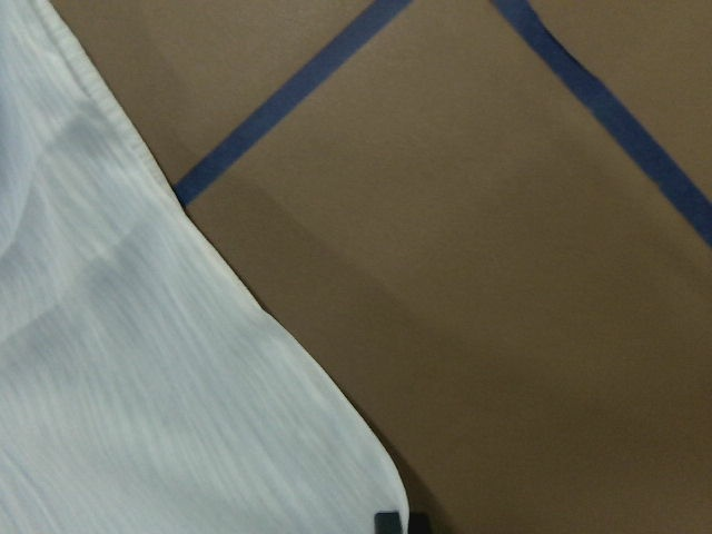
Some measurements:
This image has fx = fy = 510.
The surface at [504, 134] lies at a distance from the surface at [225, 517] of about 7.1 in.
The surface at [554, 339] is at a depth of 7.3 in.
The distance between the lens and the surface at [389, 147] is 7.7 in.
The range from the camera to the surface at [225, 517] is 7.9 in.
